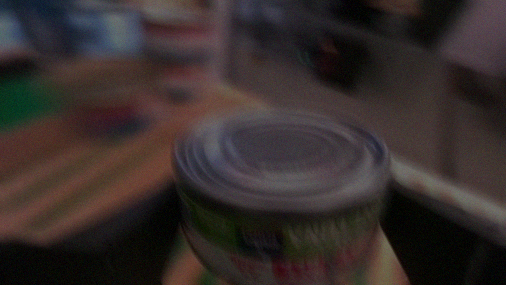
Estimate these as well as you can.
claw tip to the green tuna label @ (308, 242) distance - 38 mm
